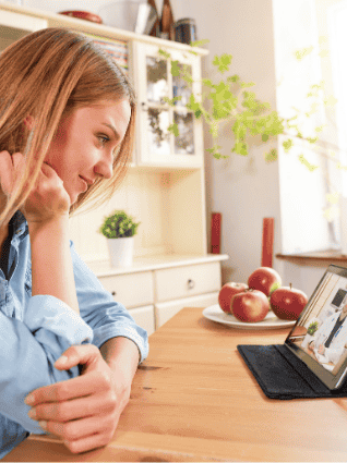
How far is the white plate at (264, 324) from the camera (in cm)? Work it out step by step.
Opposite edges: (202, 312), (294, 325)
Physical size ~ 22.7 cm
Size in pixels = sqrt((294 - 202)**2 + (325 - 312)**2) = 93 px
Focal length ~ 430 px
Depth = focal length * physical size / size in pixels = 430 * 22.7 / 93 = 105.0 cm
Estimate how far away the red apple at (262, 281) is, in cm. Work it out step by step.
Opposite edges: (250, 274), (280, 286)
Physical size ~ 9.1 cm
Size in pixels = sqrt((280 - 250)**2 + (286 - 274)**2) = 32 px
Depth = focal length * physical size / size in pixels = 430 * 9.1 / 32 = 122.3 cm
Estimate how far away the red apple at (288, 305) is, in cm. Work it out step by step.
Opposite edges: (269, 301), (307, 301)
Physical size ~ 9.5 cm
Size in pixels = 307 - 269 = 38 px
Depth = focal length * physical size / size in pixels = 430 * 9.5 / 38 = 107.5 cm
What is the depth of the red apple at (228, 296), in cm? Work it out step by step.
Opposite edges: (244, 283), (224, 312)
Physical size ~ 9.4 cm
Size in pixels = sqrt((244 - 224)**2 + (312 - 283)**2) = 35 px
Depth = focal length * physical size / size in pixels = 430 * 9.4 / 35 = 115.5 cm
